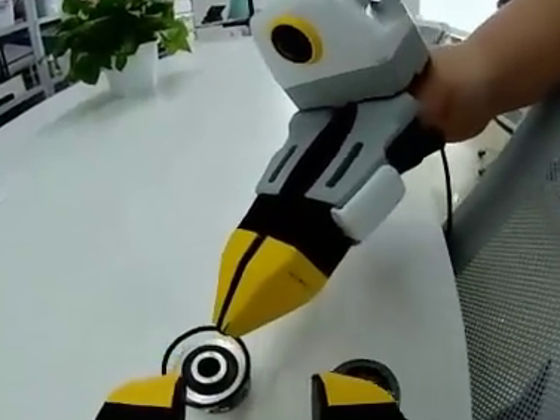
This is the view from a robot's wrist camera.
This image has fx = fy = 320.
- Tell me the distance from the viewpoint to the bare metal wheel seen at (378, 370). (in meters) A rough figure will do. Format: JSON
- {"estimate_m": 0.15}
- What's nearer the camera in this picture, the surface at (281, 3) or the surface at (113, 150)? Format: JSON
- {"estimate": "surface at (281, 3)"}
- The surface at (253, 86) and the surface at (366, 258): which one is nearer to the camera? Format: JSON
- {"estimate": "surface at (366, 258)"}
